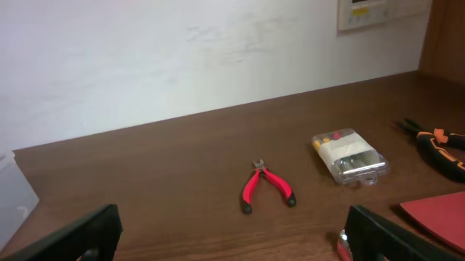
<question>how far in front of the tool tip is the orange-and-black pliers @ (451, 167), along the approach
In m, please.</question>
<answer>about 0.185 meters</answer>
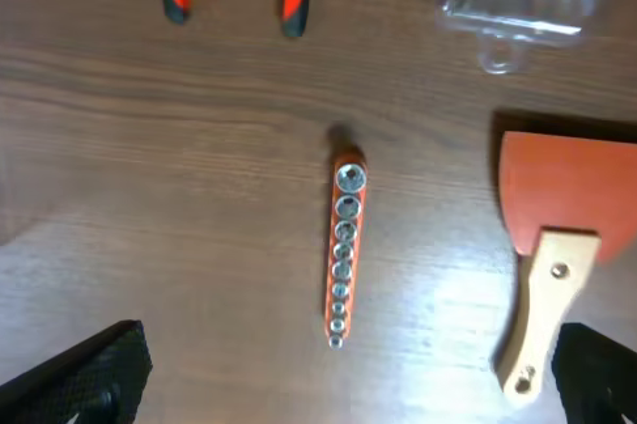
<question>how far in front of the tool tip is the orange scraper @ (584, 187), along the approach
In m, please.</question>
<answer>about 0.138 meters</answer>
